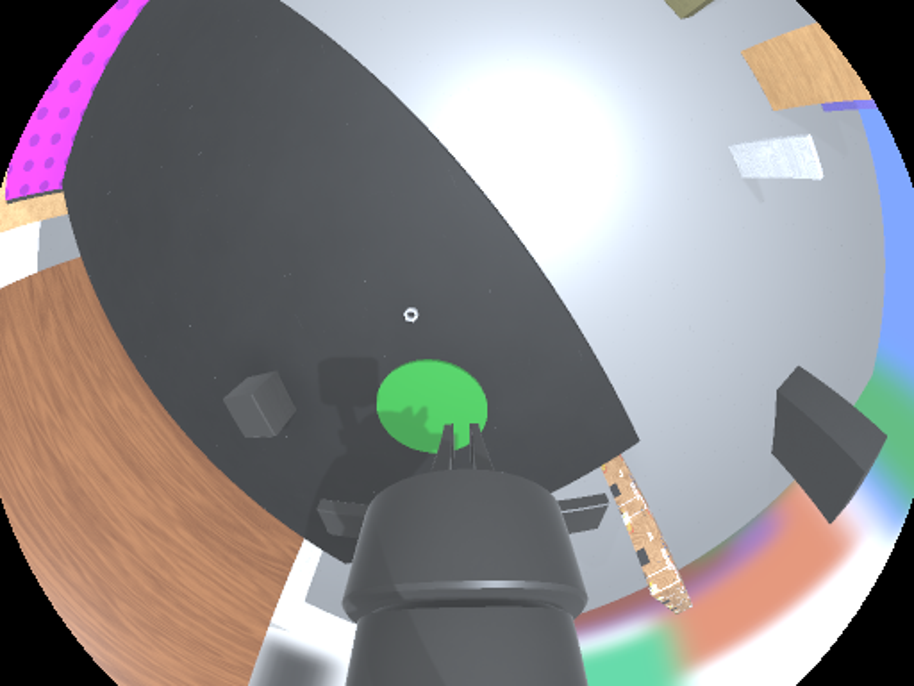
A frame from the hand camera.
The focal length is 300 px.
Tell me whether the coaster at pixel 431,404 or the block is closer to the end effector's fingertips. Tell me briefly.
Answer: The closer one is the coaster.
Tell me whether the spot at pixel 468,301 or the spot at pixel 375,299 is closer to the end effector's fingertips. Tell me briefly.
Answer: The closer one is the spot at pixel 468,301.
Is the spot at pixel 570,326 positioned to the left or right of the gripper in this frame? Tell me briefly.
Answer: Looks like right.
